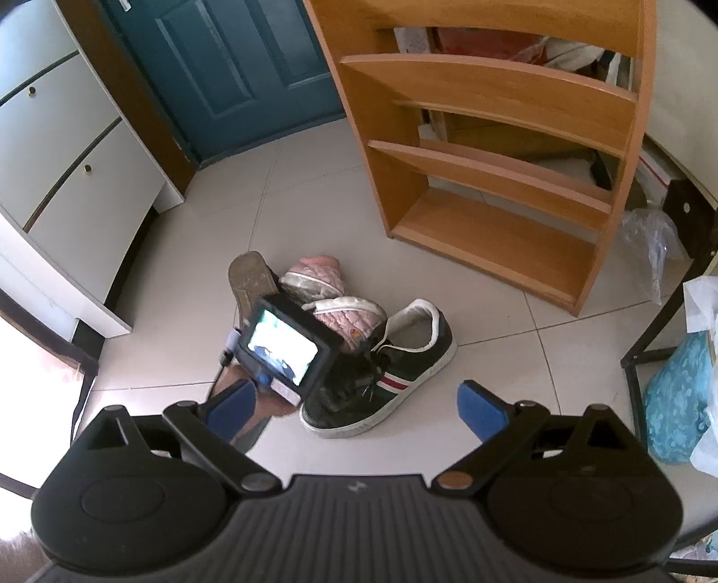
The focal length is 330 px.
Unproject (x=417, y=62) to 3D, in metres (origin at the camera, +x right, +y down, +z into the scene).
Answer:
(0.076, -0.302, 0.324)

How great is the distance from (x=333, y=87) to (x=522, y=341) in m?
1.083

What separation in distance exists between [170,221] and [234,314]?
0.637m

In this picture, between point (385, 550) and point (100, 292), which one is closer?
point (385, 550)

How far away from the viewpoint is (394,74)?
382 millimetres

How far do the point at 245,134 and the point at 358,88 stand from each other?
94.4cm

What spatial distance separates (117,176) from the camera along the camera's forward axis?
2.527ft

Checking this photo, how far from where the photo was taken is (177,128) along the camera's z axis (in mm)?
1083

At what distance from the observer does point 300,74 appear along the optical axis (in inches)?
38.85

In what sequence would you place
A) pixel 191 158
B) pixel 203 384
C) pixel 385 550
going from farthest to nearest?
pixel 191 158 > pixel 203 384 > pixel 385 550

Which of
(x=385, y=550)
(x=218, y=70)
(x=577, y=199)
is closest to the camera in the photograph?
(x=385, y=550)

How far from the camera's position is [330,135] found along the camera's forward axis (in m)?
1.062

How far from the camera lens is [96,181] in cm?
68.2

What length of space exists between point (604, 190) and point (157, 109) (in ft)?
4.705

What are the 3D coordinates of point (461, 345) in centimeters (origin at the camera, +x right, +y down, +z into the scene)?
(17.5, 6.7, 52.8)

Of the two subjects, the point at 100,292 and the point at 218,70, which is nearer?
the point at 100,292

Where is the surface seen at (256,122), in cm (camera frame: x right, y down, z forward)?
(-39.8, -72.7, 112.9)

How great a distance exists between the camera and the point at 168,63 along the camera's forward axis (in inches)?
33.34

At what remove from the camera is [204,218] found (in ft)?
3.240

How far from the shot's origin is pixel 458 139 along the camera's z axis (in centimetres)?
66.1

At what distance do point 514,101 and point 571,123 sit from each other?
79 millimetres

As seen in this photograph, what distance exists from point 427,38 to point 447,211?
1.235 ft

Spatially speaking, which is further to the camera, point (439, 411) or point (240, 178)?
point (240, 178)
